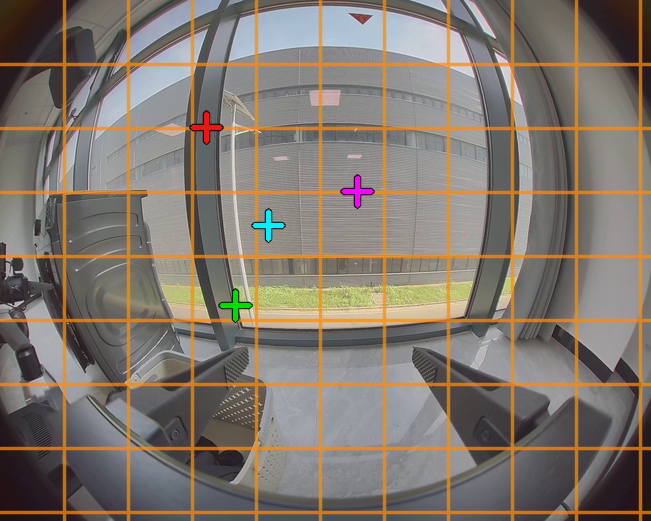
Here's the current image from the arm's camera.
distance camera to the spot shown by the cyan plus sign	78.4 centimeters
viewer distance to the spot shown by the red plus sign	56.1 centimeters
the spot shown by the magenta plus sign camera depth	74.4 centimeters
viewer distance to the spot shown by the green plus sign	89.2 centimeters
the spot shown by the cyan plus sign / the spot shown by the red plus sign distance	54.0 centimeters
